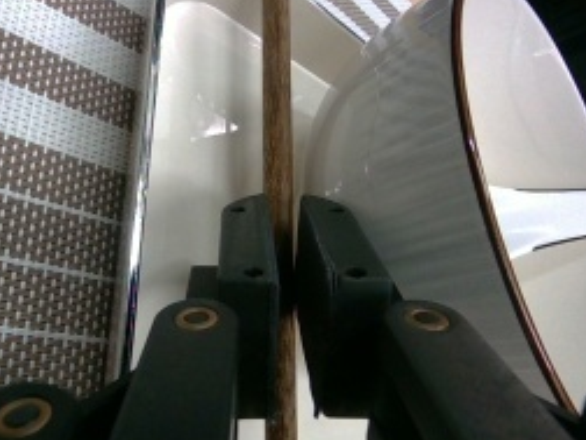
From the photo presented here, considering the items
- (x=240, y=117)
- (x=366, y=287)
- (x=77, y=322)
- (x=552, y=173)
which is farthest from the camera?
(x=552, y=173)

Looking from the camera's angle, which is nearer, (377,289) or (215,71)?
(377,289)

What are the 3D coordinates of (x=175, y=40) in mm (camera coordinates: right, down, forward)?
(-31, -47, 131)

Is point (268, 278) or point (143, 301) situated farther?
point (143, 301)

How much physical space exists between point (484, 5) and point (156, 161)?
8.9cm

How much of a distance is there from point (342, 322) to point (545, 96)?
122 mm

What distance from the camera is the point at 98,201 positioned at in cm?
10.5

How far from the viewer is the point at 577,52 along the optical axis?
1.194 metres

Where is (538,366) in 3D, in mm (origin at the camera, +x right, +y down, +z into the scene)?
(38, 23, 82)

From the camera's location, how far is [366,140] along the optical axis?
0.100 meters

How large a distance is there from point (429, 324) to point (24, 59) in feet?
0.303

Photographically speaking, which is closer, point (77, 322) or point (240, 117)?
point (77, 322)

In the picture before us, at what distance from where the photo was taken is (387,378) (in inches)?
2.86

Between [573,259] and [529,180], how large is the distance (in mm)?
29

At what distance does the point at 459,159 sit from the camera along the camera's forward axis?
0.084 meters

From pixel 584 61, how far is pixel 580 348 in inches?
49.16

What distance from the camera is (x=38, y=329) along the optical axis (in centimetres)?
8.9

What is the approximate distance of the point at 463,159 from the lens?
8.4cm

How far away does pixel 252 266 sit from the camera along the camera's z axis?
3.14 inches

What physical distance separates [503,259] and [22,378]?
0.084 m

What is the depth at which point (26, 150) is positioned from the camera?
0.312ft

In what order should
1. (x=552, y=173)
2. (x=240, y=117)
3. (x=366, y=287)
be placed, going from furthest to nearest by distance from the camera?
(x=552, y=173), (x=240, y=117), (x=366, y=287)

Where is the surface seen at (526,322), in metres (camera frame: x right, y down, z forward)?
(0.036, 0.016, 0.083)
